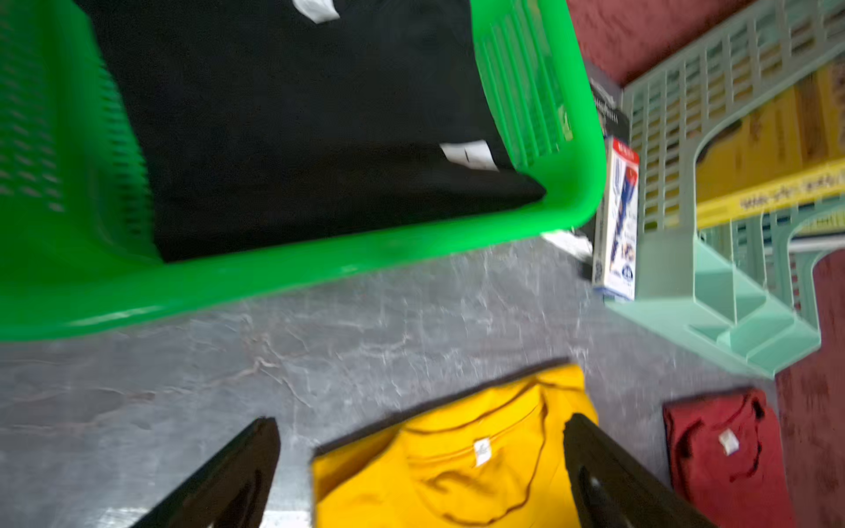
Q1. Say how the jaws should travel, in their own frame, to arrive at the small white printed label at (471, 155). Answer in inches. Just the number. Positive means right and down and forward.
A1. 2, -2, 8

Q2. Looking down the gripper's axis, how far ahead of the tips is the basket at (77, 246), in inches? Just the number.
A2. 3

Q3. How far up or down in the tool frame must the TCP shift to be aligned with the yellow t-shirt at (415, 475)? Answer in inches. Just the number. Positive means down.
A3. 6

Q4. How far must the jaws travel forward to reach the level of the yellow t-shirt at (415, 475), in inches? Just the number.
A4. 3

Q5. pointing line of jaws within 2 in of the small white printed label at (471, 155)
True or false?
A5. false

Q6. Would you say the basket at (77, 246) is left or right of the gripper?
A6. left

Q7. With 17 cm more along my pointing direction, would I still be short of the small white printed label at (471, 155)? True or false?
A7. true

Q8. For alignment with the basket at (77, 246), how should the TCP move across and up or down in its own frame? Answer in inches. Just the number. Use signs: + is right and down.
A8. -7, -1

